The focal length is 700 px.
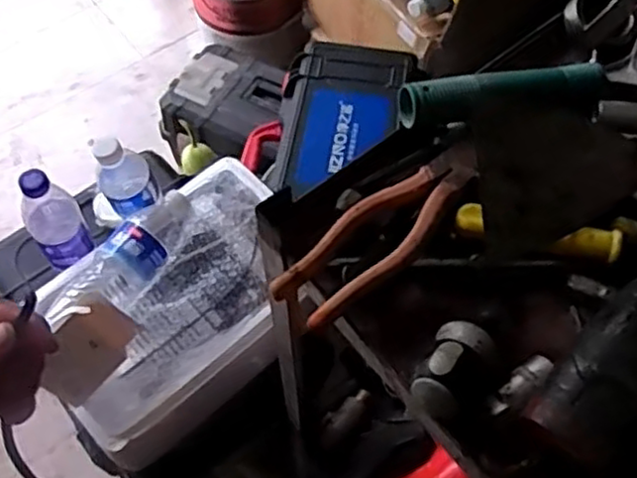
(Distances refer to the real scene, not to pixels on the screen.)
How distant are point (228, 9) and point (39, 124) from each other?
22.26 inches

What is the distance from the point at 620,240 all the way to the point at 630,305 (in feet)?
0.262

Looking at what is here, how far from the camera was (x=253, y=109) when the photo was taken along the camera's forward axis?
61.09 inches

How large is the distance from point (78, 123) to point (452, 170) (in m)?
1.516

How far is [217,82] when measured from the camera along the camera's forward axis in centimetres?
156.7

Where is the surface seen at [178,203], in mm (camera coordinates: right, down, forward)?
(-167, -42, 834)

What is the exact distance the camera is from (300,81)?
3.703 feet

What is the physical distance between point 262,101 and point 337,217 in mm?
1160

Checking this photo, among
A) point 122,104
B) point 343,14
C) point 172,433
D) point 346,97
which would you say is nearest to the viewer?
point 172,433

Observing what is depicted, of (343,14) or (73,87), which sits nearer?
(343,14)

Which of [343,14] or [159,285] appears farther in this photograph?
[343,14]

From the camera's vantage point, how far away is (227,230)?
2.684 ft

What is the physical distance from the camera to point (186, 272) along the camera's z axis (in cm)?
78.6

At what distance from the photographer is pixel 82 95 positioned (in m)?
1.789

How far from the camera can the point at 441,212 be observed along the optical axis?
42.5 cm

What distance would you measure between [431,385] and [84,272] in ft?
1.792

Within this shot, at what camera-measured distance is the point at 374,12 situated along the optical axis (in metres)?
1.436

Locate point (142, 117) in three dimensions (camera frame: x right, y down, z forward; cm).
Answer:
(-45.6, -31.4, 180.5)

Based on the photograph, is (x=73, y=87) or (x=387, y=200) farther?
(x=73, y=87)

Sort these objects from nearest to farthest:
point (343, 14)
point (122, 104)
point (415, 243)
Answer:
point (415, 243) < point (343, 14) < point (122, 104)

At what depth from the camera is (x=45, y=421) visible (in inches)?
53.19

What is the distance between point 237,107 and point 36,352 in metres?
1.239

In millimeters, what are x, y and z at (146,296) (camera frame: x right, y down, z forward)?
(-192, 63, 777)
